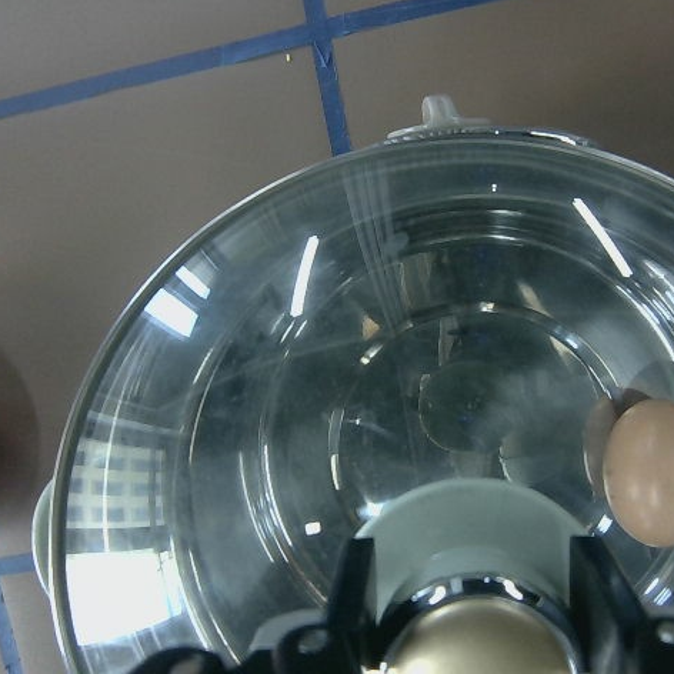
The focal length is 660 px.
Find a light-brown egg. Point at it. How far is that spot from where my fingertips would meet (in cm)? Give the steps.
Where the fingertips would meet: pixel (471, 575), depth ≈ 16.0 cm
Light-brown egg: pixel (654, 466), depth ≈ 25.6 cm
Forward = object depth - fingertip depth = 25.6 - 16.0 = 9.6 cm
Right of the fingertips ≈ 7.8 cm
Down from the fingertips ≈ -0.6 cm
Total distance = √(forward² + right² + down²) = √(9.6² + 7.8² + (-0.6)²) = 12.4 cm
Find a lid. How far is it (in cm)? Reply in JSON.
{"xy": [490, 303], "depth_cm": 28.6}
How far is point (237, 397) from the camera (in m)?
0.247
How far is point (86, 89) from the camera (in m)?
0.334
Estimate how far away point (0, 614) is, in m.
0.363
